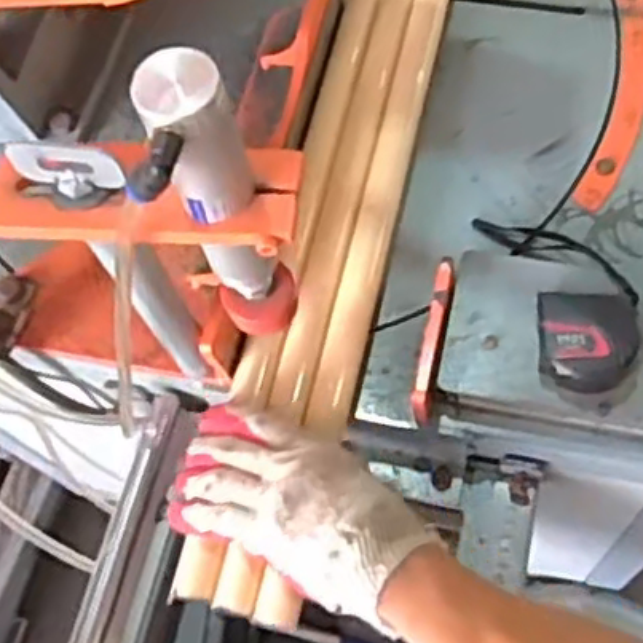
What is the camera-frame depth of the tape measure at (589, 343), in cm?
59.7
